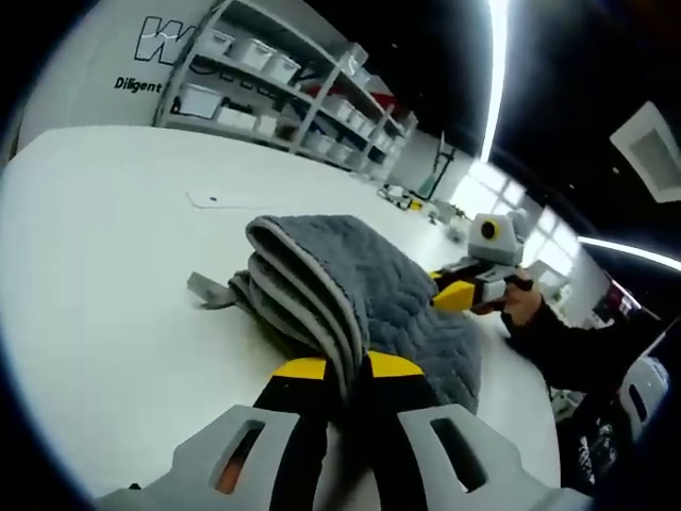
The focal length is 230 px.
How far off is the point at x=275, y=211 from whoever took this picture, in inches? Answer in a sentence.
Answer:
The camera sees the point at x=275, y=211 at a depth of 12.6 inches.
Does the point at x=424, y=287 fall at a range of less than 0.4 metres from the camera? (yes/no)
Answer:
yes
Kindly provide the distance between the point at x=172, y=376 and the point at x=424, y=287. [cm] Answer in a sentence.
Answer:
Measured in 3D, the distance from the point at x=172, y=376 to the point at x=424, y=287 is 20.5 centimetres.
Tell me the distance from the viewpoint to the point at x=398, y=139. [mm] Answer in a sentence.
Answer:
The point at x=398, y=139 has a depth from the camera of 4526 millimetres.
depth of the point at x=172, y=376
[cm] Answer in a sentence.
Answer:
Seen from the camera, the point at x=172, y=376 lies at a depth of 7.9 centimetres.
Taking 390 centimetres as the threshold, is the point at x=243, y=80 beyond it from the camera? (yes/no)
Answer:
no
